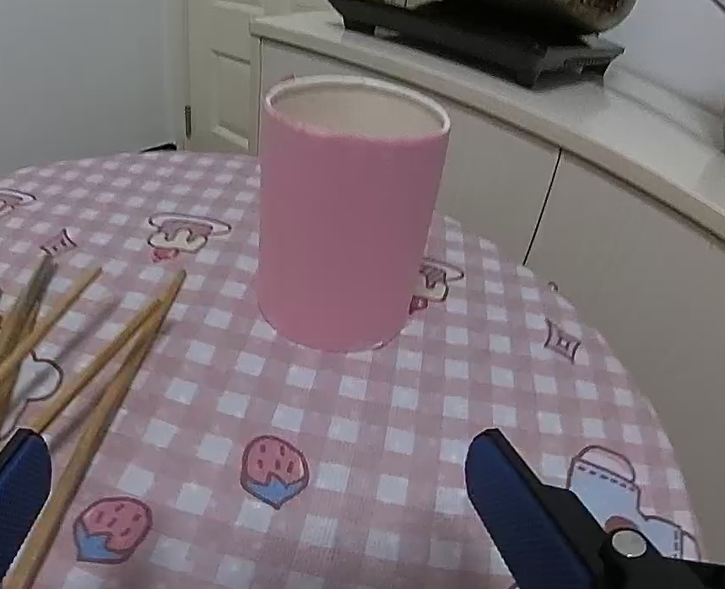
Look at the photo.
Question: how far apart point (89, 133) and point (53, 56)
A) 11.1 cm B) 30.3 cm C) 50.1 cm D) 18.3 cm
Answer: B)

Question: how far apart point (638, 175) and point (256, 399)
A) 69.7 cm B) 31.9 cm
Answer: B)

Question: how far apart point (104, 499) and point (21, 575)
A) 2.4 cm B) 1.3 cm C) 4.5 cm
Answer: C)

